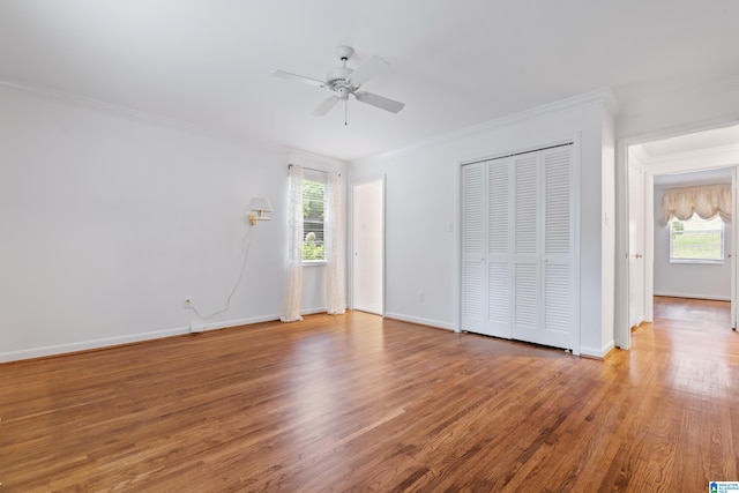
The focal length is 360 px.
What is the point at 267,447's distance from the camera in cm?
195

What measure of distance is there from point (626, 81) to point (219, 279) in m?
4.98

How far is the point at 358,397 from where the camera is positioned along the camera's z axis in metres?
2.59

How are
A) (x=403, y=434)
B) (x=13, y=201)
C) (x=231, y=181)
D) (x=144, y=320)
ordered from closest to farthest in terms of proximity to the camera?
(x=403, y=434) < (x=13, y=201) < (x=144, y=320) < (x=231, y=181)

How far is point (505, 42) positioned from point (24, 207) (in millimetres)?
4547

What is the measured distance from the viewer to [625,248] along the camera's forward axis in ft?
12.5

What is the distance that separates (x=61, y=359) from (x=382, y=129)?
4221 millimetres

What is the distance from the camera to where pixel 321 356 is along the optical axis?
359cm

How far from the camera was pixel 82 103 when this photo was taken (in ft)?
12.2

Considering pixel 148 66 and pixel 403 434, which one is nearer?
pixel 403 434

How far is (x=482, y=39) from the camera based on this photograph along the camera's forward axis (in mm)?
2613

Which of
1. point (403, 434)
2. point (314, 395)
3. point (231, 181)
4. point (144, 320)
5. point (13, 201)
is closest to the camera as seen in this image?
point (403, 434)

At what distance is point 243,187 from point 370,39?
3.07 m

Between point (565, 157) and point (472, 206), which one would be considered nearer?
point (565, 157)

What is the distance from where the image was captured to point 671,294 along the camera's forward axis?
26.0 ft

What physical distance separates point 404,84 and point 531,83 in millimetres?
1175

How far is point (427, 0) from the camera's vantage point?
2205 mm

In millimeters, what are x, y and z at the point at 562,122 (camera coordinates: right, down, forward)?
(2024, -1293, 3736)

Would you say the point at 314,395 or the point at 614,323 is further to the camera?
the point at 614,323

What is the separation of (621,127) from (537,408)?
10.4 ft

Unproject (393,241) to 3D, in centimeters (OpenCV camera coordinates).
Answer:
(36, -7, 550)

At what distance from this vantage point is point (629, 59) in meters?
2.87

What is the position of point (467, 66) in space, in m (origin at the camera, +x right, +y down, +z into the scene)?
(0.82, -1.51, 3.00)
